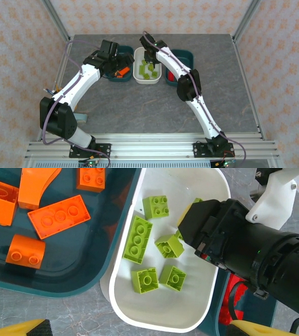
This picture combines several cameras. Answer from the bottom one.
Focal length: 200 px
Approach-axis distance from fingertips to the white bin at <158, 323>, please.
Roughly 11.7 cm.

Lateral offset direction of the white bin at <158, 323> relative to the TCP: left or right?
My answer: right.

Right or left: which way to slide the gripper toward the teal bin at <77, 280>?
The teal bin at <77, 280>? left.

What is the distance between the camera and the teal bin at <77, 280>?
I'd say 22.6 cm.

